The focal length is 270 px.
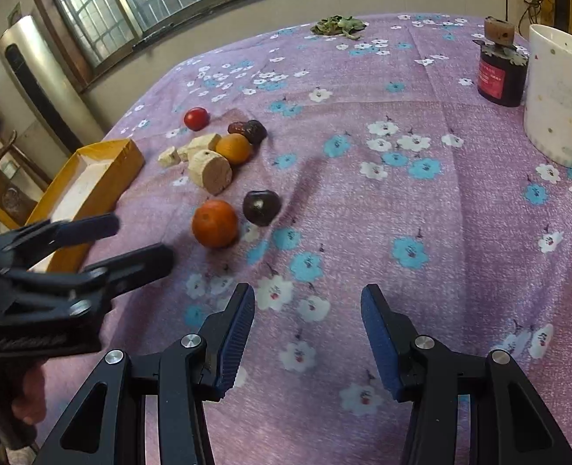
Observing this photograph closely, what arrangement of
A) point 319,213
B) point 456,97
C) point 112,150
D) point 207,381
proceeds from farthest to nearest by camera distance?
1. point 112,150
2. point 456,97
3. point 319,213
4. point 207,381

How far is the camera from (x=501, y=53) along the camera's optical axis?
0.503 feet

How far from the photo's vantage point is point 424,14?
0.396 metres

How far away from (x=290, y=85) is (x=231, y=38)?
1.148 metres

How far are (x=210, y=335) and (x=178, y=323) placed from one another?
10.7 centimetres

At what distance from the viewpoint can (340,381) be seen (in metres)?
0.124

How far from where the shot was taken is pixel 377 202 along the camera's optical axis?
177 millimetres

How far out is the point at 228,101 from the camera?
13.70 inches

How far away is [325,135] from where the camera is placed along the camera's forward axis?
0.234m

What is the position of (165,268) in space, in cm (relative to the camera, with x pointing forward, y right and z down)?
(13.6, -6.6, 2.0)

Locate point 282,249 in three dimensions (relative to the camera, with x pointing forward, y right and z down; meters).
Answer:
(0.181, -0.002, 0.011)

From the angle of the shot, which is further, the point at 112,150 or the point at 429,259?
the point at 112,150

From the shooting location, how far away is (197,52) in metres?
1.187

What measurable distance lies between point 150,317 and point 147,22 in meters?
1.933

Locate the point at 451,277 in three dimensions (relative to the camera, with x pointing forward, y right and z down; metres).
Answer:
(0.132, 0.094, 0.027)

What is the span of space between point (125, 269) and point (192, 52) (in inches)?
60.48

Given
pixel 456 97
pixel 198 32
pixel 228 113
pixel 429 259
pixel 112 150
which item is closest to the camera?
pixel 429 259

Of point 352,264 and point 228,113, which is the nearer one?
point 352,264

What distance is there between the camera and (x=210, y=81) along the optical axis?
1.456 ft

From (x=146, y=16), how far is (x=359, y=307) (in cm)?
201.2

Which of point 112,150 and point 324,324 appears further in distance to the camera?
point 112,150

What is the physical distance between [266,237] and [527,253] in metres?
0.179

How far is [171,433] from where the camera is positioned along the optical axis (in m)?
0.045
